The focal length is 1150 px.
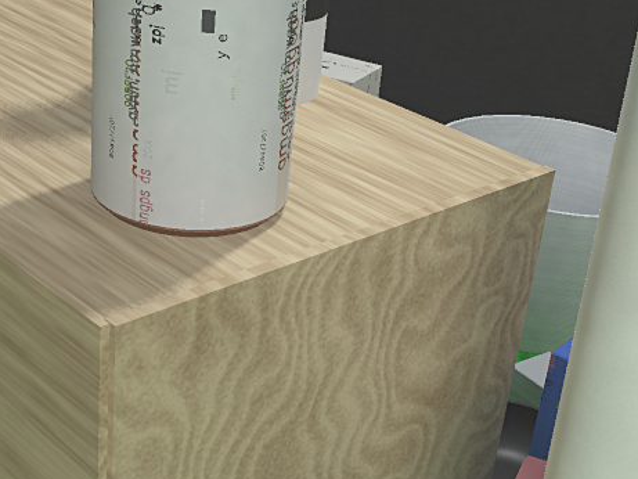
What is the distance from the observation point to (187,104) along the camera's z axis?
1.249 ft

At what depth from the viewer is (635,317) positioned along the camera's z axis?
0.337m

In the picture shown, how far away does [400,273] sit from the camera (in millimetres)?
445

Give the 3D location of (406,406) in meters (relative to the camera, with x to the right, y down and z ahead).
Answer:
(0.037, 0.071, 0.487)

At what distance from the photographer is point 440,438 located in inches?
20.44

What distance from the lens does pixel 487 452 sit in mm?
558

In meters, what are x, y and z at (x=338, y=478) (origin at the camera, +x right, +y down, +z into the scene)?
(0.008, 0.098, 0.471)

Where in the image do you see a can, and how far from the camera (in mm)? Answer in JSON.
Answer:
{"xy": [195, 60], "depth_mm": 374}

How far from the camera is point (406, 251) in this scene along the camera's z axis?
1.450 feet

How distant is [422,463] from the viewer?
51.6cm

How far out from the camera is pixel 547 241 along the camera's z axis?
808 mm
